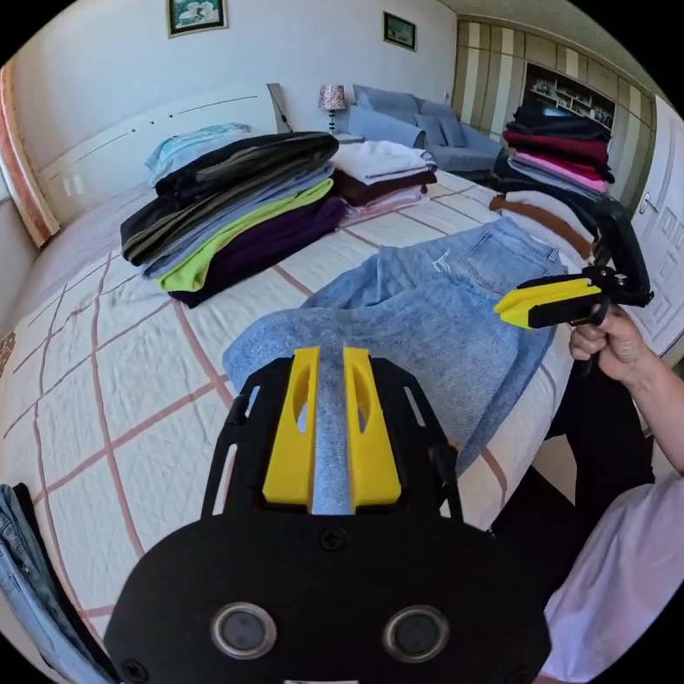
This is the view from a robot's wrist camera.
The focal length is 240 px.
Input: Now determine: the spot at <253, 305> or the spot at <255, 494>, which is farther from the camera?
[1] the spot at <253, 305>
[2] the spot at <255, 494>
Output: 1
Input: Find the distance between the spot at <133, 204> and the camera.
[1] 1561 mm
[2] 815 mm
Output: 2
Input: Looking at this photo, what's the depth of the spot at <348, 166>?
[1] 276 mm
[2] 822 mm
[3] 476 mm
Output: 3
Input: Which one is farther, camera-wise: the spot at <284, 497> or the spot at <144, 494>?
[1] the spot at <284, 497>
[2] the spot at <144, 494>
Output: 2
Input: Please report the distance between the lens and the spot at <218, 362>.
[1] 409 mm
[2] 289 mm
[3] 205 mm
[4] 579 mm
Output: 2
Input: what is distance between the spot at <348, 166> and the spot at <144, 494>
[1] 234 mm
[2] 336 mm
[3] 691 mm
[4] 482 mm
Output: 3
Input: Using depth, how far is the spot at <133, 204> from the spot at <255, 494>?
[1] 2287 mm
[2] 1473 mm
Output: 2
